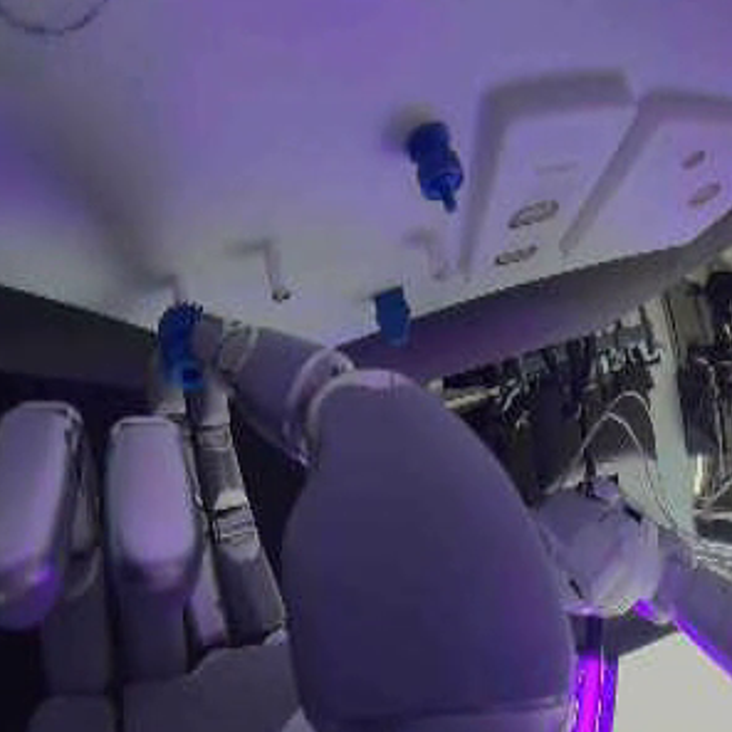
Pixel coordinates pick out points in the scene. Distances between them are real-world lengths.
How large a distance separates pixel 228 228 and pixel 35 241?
0.07 meters

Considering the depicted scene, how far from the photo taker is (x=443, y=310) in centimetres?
27.7

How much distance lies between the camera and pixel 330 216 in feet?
0.42

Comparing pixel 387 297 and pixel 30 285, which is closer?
pixel 30 285

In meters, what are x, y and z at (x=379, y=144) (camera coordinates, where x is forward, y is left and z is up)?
(0.101, -0.006, 0.057)

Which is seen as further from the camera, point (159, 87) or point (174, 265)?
point (174, 265)

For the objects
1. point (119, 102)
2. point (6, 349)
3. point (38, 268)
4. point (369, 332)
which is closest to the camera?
point (119, 102)

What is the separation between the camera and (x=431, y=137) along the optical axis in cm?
10.0

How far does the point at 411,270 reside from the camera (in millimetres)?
191

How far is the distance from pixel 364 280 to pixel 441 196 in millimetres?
88

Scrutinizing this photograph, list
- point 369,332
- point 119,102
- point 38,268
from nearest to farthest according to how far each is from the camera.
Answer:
point 119,102 < point 38,268 < point 369,332

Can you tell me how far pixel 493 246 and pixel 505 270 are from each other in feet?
0.15

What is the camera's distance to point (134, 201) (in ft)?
0.27

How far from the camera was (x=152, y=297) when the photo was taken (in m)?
0.13

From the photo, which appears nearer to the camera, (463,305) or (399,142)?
(399,142)

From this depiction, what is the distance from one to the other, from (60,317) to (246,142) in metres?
0.11

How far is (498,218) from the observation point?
14.3 cm

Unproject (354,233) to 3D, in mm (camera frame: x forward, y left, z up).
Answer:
(143, 4, 46)

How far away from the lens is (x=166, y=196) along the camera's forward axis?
87 millimetres

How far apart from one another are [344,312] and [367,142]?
12.5 cm

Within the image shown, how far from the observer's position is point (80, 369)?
16.4cm

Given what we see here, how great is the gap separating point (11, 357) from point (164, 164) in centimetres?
14.5

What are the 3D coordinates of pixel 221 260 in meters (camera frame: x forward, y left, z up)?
(0.127, 0.057, 0.037)
